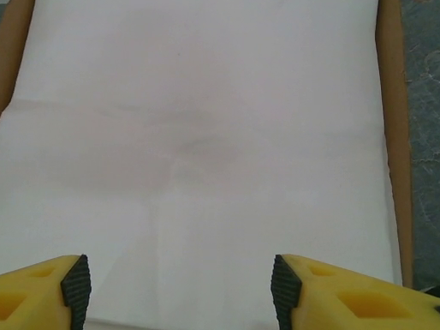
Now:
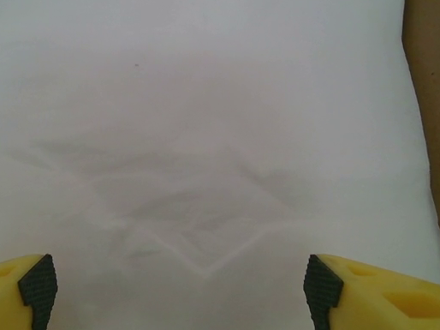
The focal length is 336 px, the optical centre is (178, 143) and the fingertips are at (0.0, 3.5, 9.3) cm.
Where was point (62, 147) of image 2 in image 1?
[127, 107]
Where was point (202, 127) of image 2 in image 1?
[221, 94]
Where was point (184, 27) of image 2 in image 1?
[211, 25]
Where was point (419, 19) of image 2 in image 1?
[386, 18]
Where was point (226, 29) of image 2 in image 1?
[241, 27]
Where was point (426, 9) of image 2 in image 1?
[391, 10]
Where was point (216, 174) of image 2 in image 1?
[230, 126]
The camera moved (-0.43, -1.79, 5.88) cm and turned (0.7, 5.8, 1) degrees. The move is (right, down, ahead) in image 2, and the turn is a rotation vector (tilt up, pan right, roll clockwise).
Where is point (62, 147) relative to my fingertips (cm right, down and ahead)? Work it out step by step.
Match in image 1: (127, 107)
Lens distortion: small
Corrected for the turn = (127, 107) rotated by (-0.7, -5.8, -1) degrees = (91, 112)
Disparity in y = 112 - 147 = -35 px
Pixels from centre = 112 - 143 = -31 px
Depth = (focal length × move down - pixels from centre × move ahead) / disparity = (336 × (-1.79) - (-31) × 5.88) / (-35) = (-601.44 - (-182.28)) / (-35) = -419.16 / (-35) = 12.0 cm
Right of the camera = (x - centre x) × depth / focal length = (62 - 178) × 12.0 / 336 = -4.1 cm
Down from the camera = (y - centre y) × depth / focal length = (147 - 143) × 12.0 / 336 = 0.1 cm
From the fingertips = (right, down, depth) - fingertips = (-4.1, 0.1, 12.0) - (0.0, 3.5, 9.3) = (-4.1, -3.4, 2.7) cm
Would the fingertips close on that exact spot? no
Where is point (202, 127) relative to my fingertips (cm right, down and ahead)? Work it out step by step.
Match in image 1: (221, 94)
Lens distortion: small
Corrected for the turn = (221, 94) rotated by (-0.7, -5.8, -1) degrees = (186, 98)
Disparity in y = 98 - 127 = -29 px
Pixels from centre = 98 - 143 = -45 px
Depth = (focal length × move down - pixels from centre × move ahead) / disparity = (336 × (-1.79) - (-45) × 5.88) / (-29) = (-601.44 - (-264.6)) / (-29) = -336.84 / (-29) = 11.6 cm
Right of the camera = (x - centre x) × depth / focal length = (202 - 178) × 11.6 / 336 = 0.8 cm
Down from the camera = (y - centre y) × depth / focal length = (127 - 143) × 11.6 / 336 = -0.6 cm
From the fingertips = (right, down, depth) - fingertips = (0.8, -0.6, 11.6) - (0.0, 3.5, 9.3) = (0.8, -4.1, 2.3) cm
Would the fingertips close on that exact spot? no
